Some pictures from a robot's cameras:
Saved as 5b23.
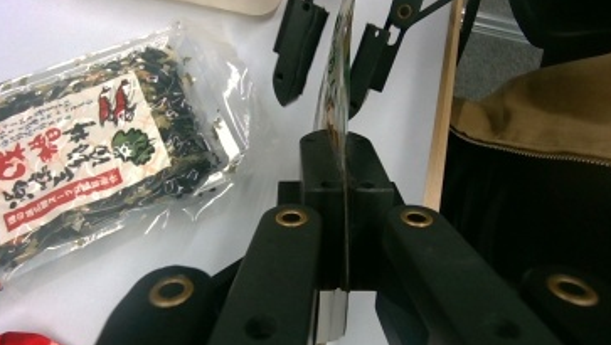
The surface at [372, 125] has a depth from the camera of 29.1 centimeters.
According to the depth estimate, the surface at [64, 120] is 27.4 centimeters from the camera.
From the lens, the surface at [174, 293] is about 6.1 centimeters away.
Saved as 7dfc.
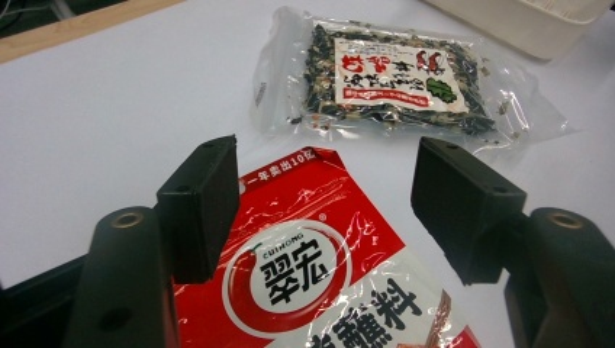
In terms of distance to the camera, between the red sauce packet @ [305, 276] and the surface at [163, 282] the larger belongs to the red sauce packet @ [305, 276].
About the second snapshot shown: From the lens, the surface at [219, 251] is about 8.8 centimeters away.
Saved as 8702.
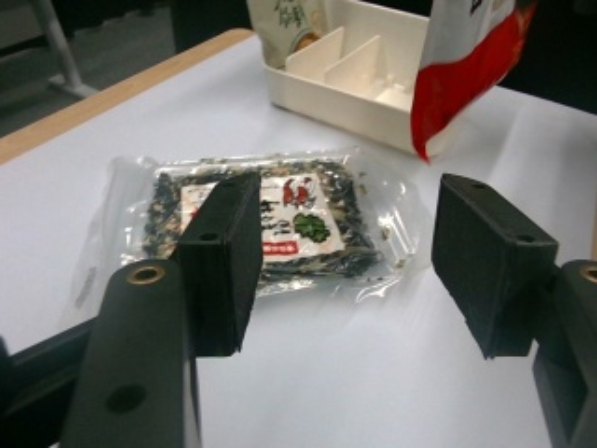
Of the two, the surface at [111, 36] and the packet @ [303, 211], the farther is the surface at [111, 36].
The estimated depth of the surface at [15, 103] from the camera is 171.7 centimeters.
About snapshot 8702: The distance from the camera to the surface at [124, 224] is 32.7 centimeters.
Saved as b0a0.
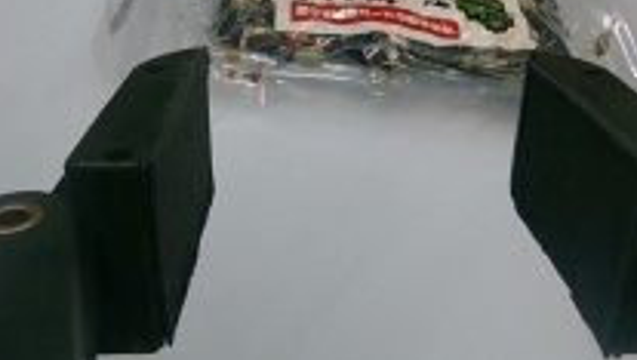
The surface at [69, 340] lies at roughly 6.2 centimeters from the camera.
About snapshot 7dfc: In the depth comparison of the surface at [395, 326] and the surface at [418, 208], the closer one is the surface at [418, 208].
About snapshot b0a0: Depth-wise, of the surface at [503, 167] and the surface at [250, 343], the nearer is the surface at [250, 343].
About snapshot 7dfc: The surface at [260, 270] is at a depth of 19.7 centimeters.
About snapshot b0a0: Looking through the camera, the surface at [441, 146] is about 27.9 centimeters away.
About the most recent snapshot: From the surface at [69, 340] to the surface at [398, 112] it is 23.7 centimeters.
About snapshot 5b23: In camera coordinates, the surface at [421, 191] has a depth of 26.8 centimeters.
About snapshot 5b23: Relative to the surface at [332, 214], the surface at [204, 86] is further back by 19.8 centimeters.
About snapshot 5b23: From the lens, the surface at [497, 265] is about 27.1 centimeters away.
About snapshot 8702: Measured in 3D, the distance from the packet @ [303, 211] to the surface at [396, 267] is 8.9 centimeters.
